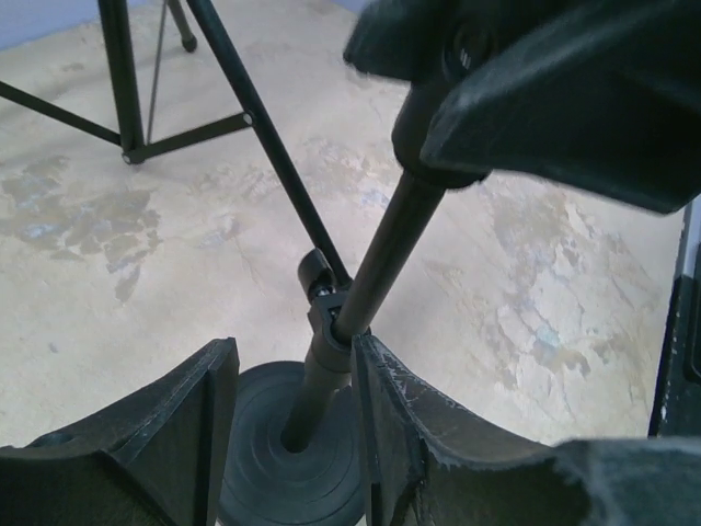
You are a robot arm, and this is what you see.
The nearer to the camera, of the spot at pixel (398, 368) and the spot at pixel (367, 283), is the spot at pixel (398, 368).
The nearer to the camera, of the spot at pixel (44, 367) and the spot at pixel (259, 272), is the spot at pixel (44, 367).
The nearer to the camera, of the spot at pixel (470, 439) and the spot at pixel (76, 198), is the spot at pixel (470, 439).
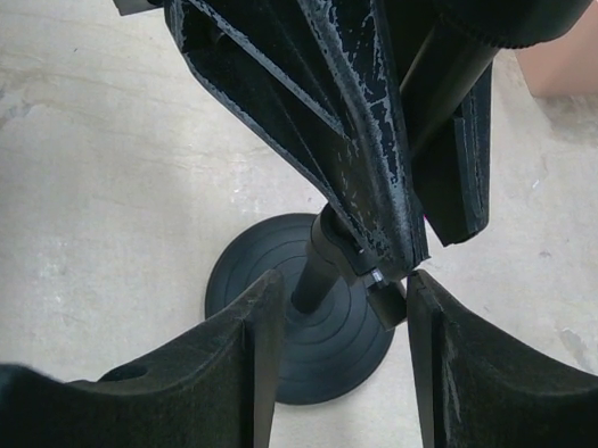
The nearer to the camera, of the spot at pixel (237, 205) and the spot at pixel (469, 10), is the spot at pixel (469, 10).
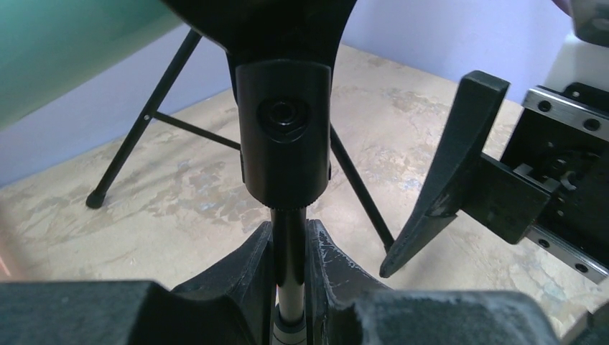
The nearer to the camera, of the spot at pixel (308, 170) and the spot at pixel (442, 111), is the spot at pixel (308, 170).
